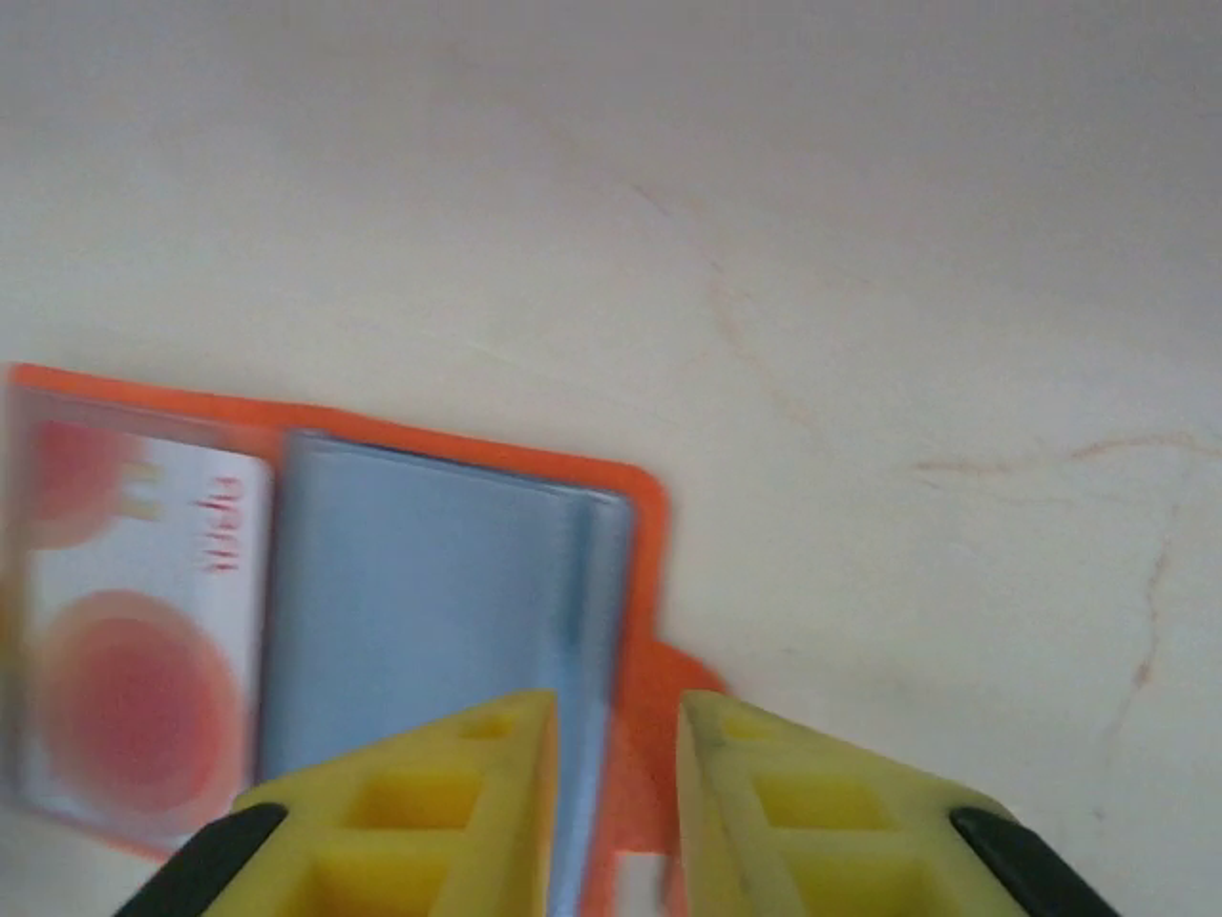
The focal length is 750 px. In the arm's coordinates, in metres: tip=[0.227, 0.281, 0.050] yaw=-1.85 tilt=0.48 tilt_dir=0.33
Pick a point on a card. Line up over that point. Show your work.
Card: pixel (142, 526)
Where the gripper would land: (681, 632)
Gap right in the image: about -0.111 m
Gap up in the image: about 0.015 m
Image right, in the arm's axes = (cos(yaw), sin(yaw)) = (cos(-1.85), sin(-1.85)) = (-0.276, -0.961)
Image up, in the arm's axes = (-sin(yaw), cos(yaw)) = (0.961, -0.276)
Move = gap right * image right + gap up * image up = -0.111 * (-0.276, -0.961) + 0.015 * (0.961, -0.276) = (0.045, 0.103) m
Goal = tip + move = (0.227, 0.281) + (0.045, 0.103) = (0.272, 0.384) m
Distance to move = sqrt(0.045^2 + 0.103^2) = 0.112 m
Lined up before the move (within 0.02 m)? 0.112 >= 0.02, so no
